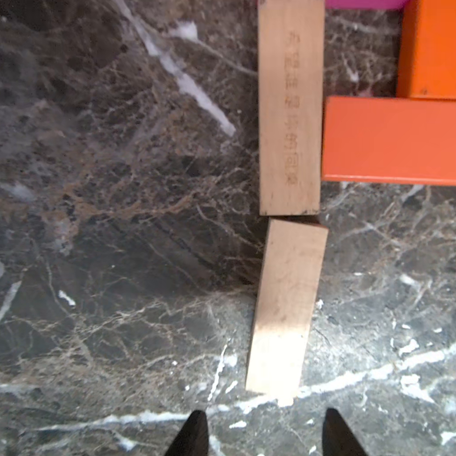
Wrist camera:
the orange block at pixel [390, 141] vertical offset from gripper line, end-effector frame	72 mm up.
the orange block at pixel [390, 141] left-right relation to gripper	Right.
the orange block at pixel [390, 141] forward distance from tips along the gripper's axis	63 mm.
